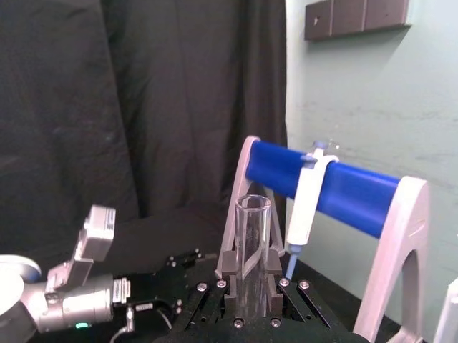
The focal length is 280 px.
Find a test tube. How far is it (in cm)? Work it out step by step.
Location: (248, 237)
Edges: (236, 257), (267, 257)
Apparent size = 267 - 236 = 31 px
Actual size ≈ 1.5 cm
Depth = focal length · actual size / apparent size = 280 · 1.5 / 31 = 13.5 cm
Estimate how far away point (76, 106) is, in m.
0.622
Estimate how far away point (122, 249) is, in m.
0.656
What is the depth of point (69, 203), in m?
0.687
